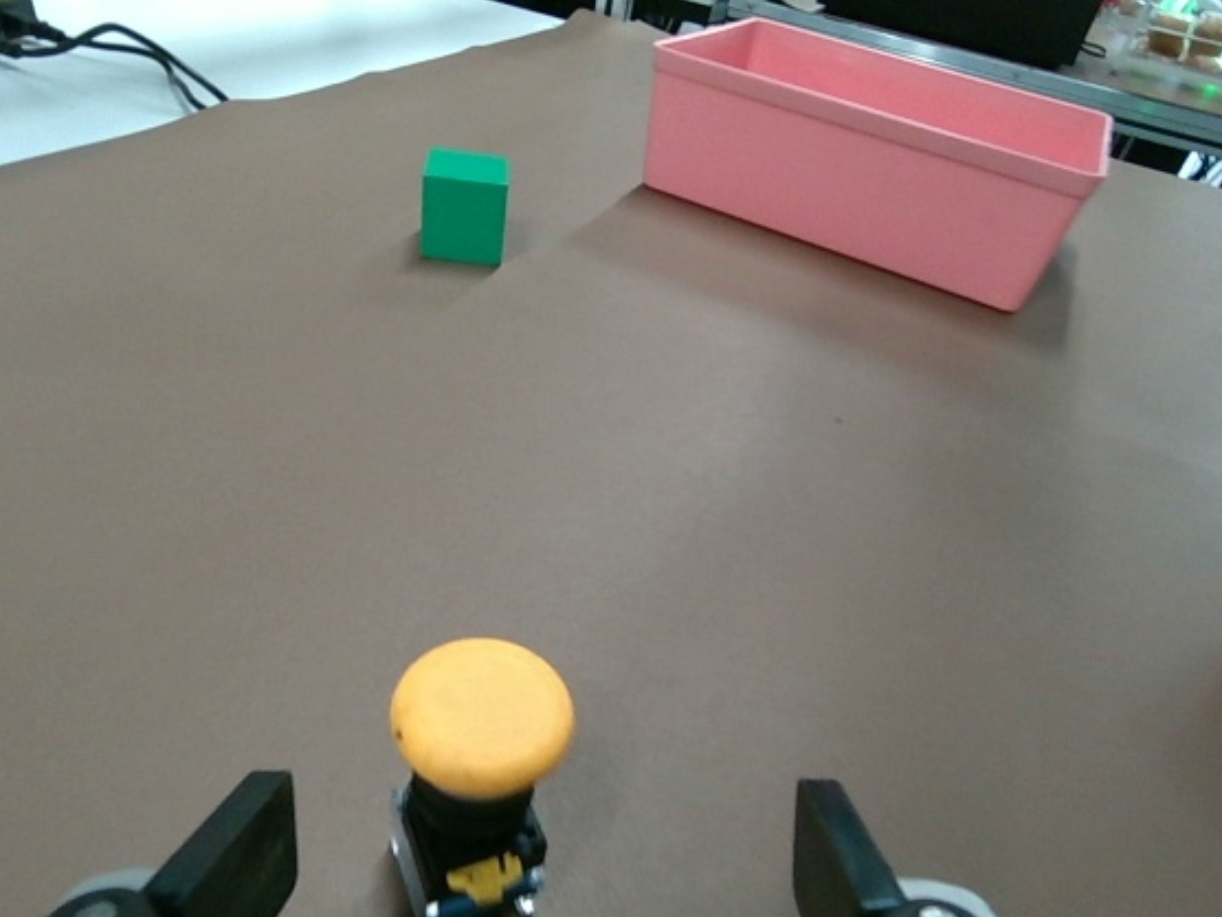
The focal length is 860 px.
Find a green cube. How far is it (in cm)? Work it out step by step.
Location: (464, 183)
Endpoints: (459, 260), (469, 152)
Size in pixels = sqrt((469 - 459)**2 + (260 - 152)**2) = 108 px
Physical size ~ 6.3 cm
Distance from the camera = focal length * physical size / size in pixels = 860 * 6.3 / 108 = 50.2 cm
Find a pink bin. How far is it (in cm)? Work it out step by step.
Location: (937, 177)
Endpoints: (653, 100), (1074, 217)
Size in pixels = sqrt((1074 - 653)**2 + (217 - 100)**2) = 437 px
Physical size ~ 29.8 cm
Distance from the camera = focal length * physical size / size in pixels = 860 * 29.8 / 437 = 58.6 cm
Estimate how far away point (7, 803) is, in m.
0.22
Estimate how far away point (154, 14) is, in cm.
85.3
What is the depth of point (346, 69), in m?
0.81
